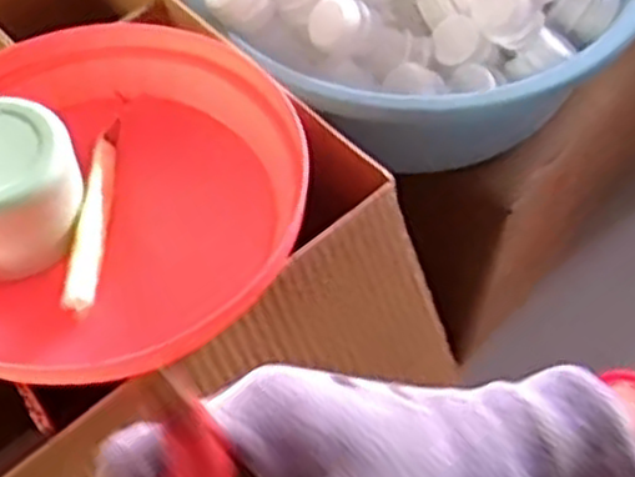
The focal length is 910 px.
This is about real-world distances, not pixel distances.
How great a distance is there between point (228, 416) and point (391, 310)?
324mm

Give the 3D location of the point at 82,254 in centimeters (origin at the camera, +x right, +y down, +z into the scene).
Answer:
(-12.7, 0.8, 48.9)

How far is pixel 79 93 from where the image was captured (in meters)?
0.57

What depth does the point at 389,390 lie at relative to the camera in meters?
0.27

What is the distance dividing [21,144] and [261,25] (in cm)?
25.5

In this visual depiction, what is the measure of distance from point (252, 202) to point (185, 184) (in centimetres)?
4.8

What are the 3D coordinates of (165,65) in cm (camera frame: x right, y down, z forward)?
(-9.5, -10.8, 55.6)

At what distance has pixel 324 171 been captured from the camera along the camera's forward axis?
57.5 centimetres

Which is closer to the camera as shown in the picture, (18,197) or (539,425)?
(539,425)

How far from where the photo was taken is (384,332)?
0.56 metres

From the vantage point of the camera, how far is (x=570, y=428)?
268 mm

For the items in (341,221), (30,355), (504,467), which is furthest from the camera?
(341,221)

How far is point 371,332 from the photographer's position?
0.56 meters

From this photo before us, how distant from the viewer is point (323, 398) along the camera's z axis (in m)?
0.25

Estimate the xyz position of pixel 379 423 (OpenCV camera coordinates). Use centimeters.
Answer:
(1.6, 4.9, 25.2)

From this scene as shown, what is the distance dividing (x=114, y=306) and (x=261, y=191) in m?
0.11

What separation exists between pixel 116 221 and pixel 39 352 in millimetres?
92

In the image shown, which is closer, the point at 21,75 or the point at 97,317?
the point at 97,317

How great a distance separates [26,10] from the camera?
72.0 centimetres

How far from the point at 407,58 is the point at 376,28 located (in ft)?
0.12

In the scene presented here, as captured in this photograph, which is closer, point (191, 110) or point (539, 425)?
point (539, 425)

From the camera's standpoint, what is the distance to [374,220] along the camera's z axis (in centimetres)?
53.9

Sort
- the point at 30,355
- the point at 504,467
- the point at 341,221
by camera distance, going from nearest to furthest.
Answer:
1. the point at 504,467
2. the point at 30,355
3. the point at 341,221
